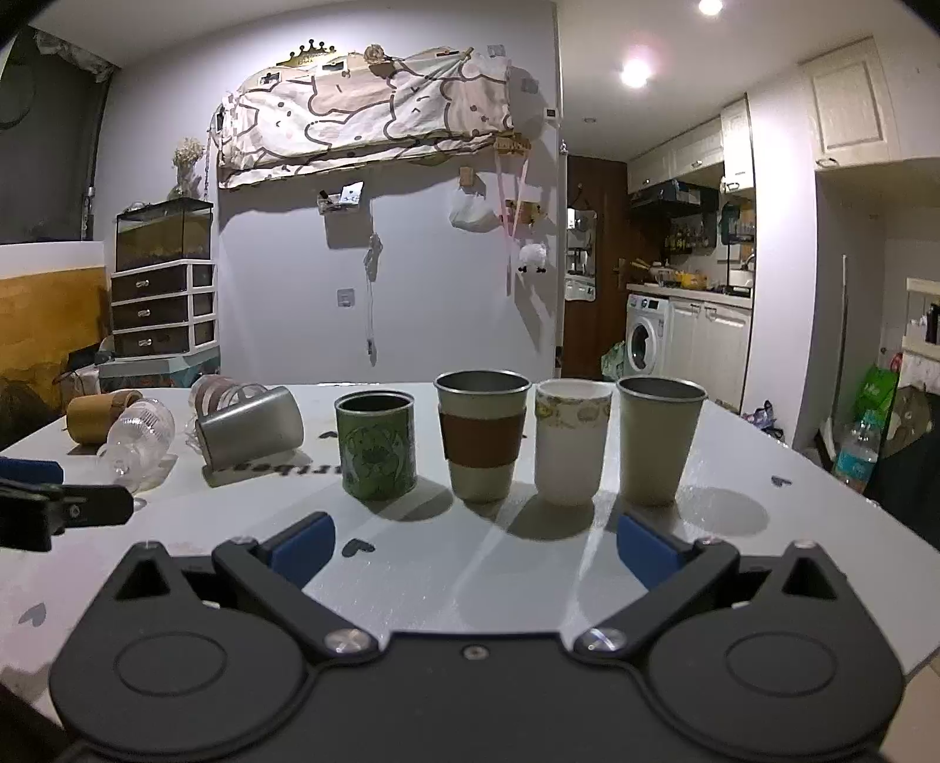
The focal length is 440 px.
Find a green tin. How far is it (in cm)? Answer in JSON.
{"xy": [376, 419], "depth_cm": 35.6}
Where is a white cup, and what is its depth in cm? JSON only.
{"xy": [573, 409], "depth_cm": 33.0}
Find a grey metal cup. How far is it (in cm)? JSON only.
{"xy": [265, 425], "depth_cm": 42.7}
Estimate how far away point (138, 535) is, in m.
0.279
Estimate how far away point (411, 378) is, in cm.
136.8
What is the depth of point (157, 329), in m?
1.037
